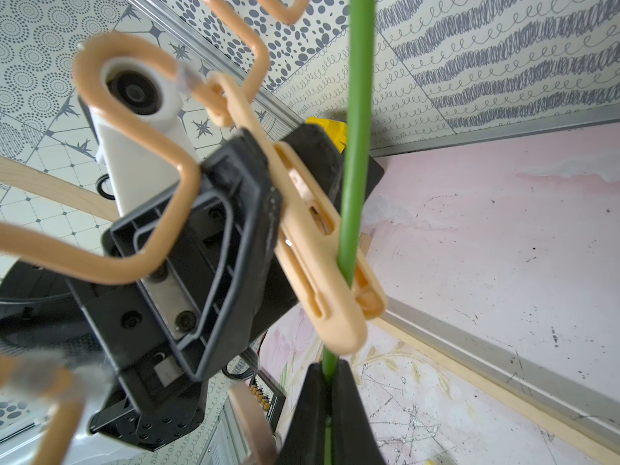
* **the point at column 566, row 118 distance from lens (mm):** 341
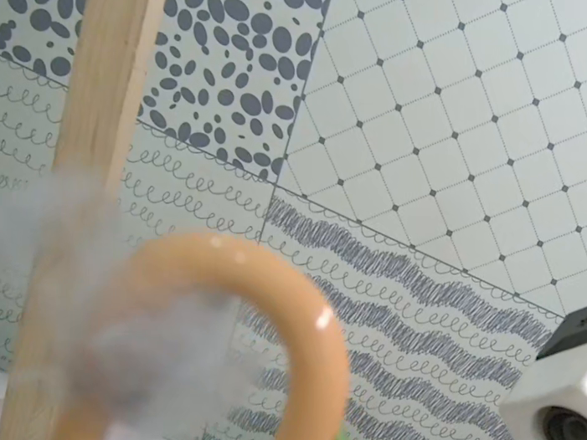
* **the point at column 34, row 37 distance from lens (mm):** 673
